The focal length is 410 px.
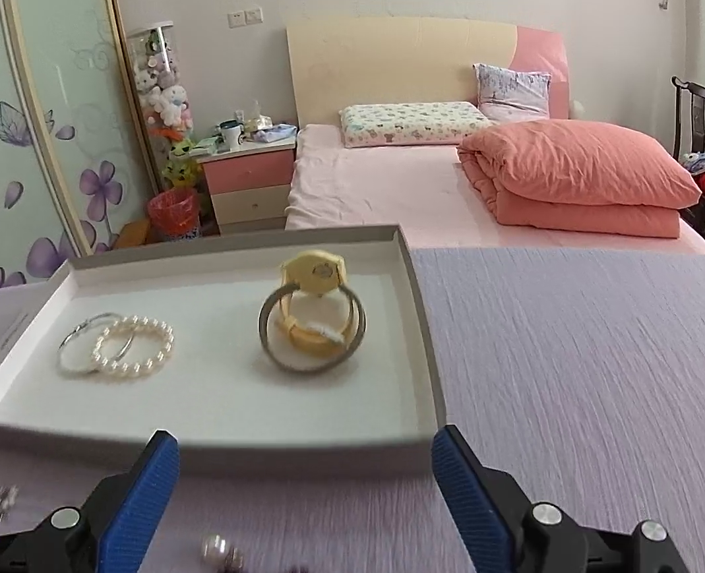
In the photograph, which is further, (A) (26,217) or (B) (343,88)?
(B) (343,88)

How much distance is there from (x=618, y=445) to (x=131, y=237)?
191.1cm

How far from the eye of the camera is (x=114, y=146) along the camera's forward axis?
168.4 centimetres

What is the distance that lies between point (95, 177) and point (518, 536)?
1.959 metres

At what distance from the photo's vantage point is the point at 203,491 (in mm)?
180

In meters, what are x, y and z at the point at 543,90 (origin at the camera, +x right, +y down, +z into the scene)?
(1.018, -1.040, 1.794)

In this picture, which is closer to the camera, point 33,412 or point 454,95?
point 33,412

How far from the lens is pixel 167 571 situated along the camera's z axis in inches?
5.56

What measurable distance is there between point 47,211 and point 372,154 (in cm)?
129.8

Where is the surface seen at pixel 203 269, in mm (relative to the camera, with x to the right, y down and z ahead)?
(-131, -17, 342)

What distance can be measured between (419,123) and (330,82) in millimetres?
569

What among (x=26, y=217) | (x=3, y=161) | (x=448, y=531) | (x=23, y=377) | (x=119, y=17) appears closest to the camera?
(x=448, y=531)

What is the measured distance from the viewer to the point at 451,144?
1.638 m

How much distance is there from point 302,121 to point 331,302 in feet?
6.184

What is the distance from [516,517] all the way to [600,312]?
0.273 m

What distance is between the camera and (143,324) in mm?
284

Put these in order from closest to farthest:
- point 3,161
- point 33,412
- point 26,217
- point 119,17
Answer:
point 33,412, point 3,161, point 26,217, point 119,17

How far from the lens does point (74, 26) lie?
4.097 ft

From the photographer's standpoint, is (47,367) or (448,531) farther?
(47,367)

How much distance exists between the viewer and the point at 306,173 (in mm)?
1450

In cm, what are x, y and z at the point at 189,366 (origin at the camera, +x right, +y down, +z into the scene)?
(-11.0, 5.3, 25.5)

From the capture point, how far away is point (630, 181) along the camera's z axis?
0.910m

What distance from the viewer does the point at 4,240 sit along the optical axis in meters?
0.988
